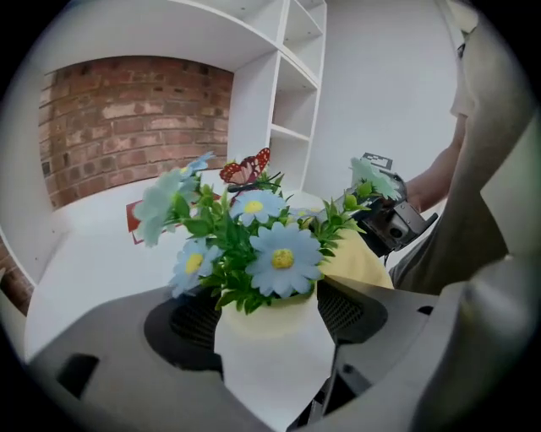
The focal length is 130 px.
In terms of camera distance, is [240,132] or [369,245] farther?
[240,132]

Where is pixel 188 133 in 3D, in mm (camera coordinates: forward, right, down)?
(410, -335, -330)

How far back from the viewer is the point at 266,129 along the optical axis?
1.111 feet

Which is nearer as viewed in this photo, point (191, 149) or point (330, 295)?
point (330, 295)

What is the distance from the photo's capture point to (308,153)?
0.550 metres

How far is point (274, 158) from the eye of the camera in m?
0.676

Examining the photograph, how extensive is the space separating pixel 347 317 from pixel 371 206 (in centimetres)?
14.4

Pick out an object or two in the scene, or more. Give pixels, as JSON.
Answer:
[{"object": "flower pot", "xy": [275, 371]}]

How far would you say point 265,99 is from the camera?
30.4 centimetres

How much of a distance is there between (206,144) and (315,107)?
1.673ft

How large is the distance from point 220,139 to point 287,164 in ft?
1.167

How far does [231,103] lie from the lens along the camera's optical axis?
15.82 inches

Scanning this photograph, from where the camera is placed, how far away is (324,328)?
0.133 m

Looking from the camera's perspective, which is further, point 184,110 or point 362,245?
point 184,110

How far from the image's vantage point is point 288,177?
2.144 feet

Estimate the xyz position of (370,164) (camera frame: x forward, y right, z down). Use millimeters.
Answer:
(158, 152, -78)

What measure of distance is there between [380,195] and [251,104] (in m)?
0.451

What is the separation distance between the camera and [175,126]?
0.360m
